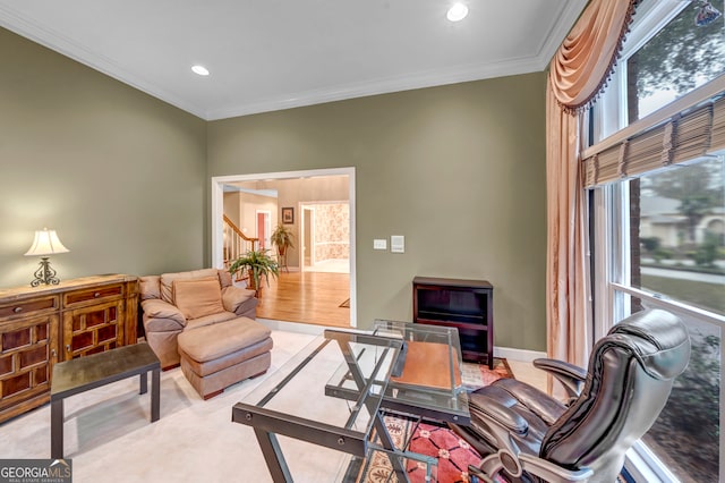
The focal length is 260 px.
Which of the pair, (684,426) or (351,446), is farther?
(684,426)

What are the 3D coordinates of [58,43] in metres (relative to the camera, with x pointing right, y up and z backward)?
(-2.89, 1.88, -2.47)

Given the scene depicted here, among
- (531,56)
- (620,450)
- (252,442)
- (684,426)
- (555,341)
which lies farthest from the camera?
(531,56)

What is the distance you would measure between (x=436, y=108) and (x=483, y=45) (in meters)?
0.69

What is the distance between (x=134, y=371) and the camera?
6.07 feet

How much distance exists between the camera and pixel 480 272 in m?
2.97

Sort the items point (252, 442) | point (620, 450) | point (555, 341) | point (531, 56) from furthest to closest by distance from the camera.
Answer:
1. point (531, 56)
2. point (555, 341)
3. point (252, 442)
4. point (620, 450)

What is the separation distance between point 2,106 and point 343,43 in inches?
119

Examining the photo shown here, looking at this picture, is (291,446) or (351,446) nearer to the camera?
(351,446)

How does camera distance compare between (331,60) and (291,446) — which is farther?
(331,60)

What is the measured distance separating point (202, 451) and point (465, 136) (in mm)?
3641

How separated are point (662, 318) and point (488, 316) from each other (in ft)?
5.93

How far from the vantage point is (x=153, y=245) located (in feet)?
11.1

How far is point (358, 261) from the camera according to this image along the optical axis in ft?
11.2

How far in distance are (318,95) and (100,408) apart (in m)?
3.84

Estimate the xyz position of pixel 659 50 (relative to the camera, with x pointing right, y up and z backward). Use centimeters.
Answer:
(167, 107, -146)

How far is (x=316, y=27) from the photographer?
235cm

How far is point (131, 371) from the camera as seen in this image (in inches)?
72.6

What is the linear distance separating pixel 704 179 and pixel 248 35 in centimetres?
337

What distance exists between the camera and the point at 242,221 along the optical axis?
7785 mm

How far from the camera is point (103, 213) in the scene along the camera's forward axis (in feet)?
9.44

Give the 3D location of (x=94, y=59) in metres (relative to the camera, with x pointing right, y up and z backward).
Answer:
(-2.81, 1.91, -2.72)

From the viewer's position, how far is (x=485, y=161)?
115 inches
